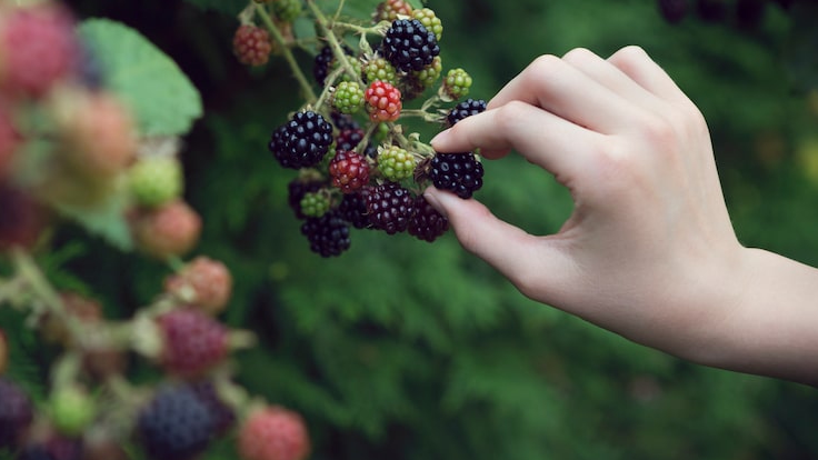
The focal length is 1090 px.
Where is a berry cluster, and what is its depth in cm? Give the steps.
Location: (375, 133)
Edge pixels: (335, 256), (417, 9)
Size in pixels = √((417 - 335)² + (256 - 9)²) = 260 px
True size ≈ 9.2 cm
Distance = focal length × true size / size in pixels = 1090 × 9.2 / 260 = 38.6 cm
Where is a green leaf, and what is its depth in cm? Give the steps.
Location: (143, 78)
Edge pixels: (89, 20), (189, 127)
Size in pixels = √((189 - 89)² + (127 - 20)²) = 146 px
True size ≈ 3.9 cm
Distance = focal length × true size / size in pixels = 1090 × 3.9 / 146 = 29.1 cm
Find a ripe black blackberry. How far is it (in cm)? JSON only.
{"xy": [176, 428], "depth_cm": 27.2}
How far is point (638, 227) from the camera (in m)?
0.391
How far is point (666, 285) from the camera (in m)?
0.410
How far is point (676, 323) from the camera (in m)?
0.422
